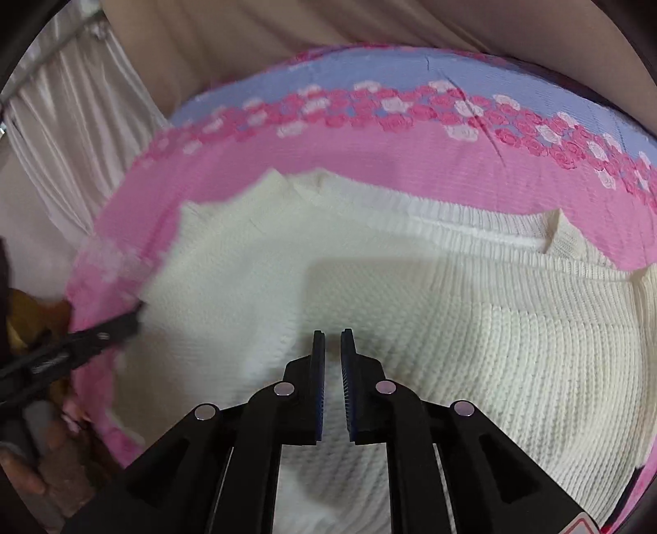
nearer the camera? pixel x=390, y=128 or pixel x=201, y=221 pixel x=201, y=221
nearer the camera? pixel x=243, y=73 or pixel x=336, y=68 pixel x=336, y=68
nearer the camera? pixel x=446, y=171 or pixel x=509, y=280 pixel x=509, y=280
